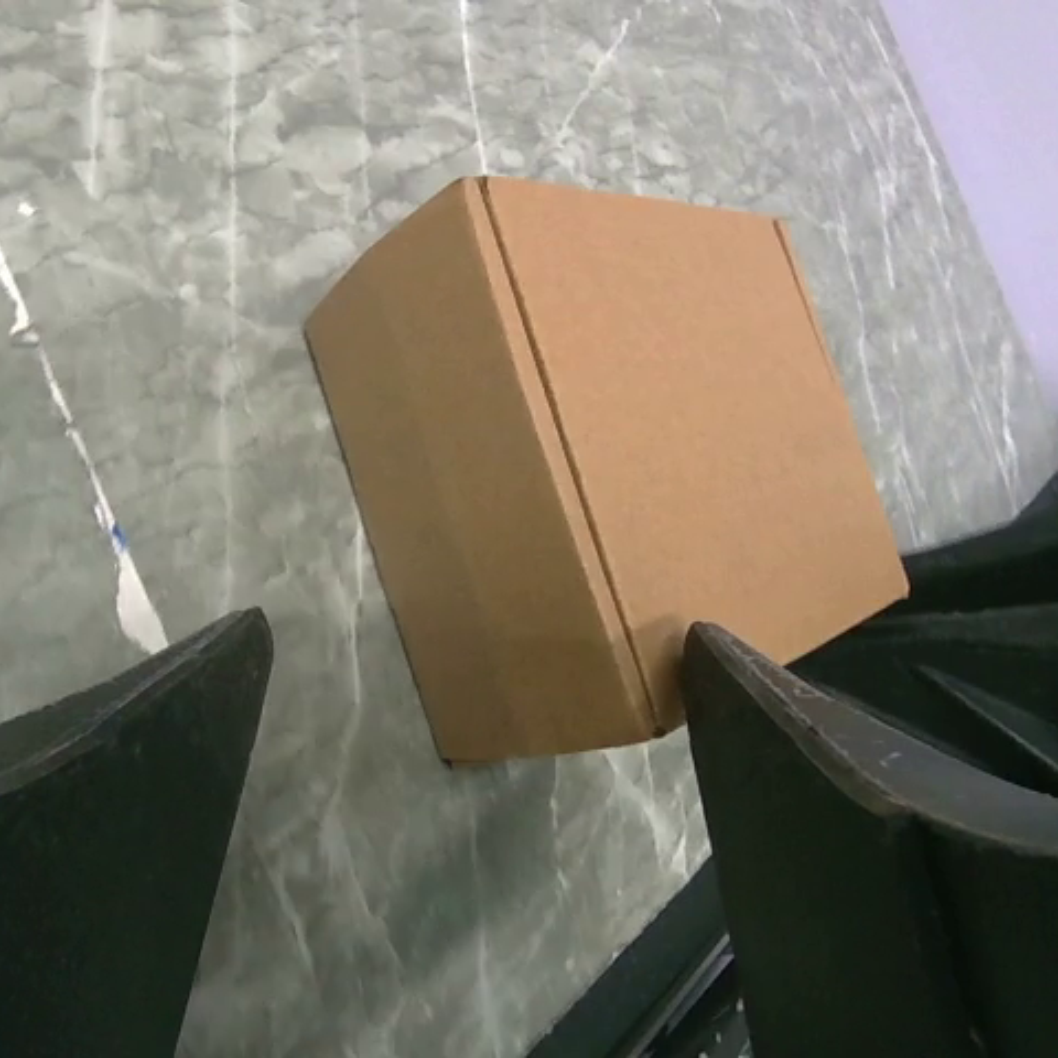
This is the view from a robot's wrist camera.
What's the actual width across the brown box? In inches, please. Tell me briefly. Somewhere near 4.7 in.
distance from camera to the brown box? In inches, please. Tell me briefly. 6.0 in or so.
